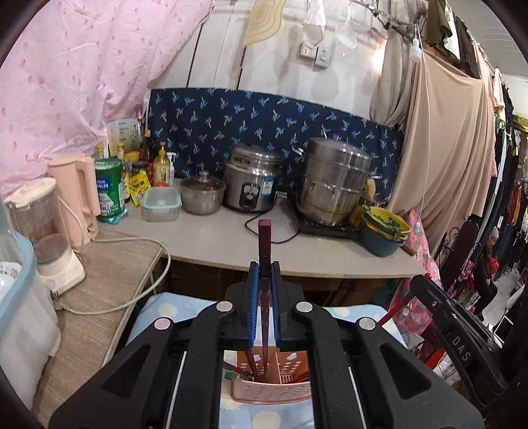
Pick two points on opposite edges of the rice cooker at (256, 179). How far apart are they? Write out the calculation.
Physical span ≈ 22.2 cm
Opposite edges: (224, 175), (277, 183)
Span in pixels = sqrt((277 - 224)^2 + (183 - 175)^2) = 54 px
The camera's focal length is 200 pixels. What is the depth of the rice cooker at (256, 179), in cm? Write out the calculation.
Depth = focal length * physical span / span in pixels = 200 * 22.2 / 54 = 82.2 cm
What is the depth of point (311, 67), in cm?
91.0
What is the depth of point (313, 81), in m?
0.950
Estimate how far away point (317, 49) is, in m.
0.828
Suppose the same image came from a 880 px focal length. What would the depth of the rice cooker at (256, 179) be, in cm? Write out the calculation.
Depth = focal length * physical span / span in pixels = 880 * 22.2 / 54 = 361.8 cm
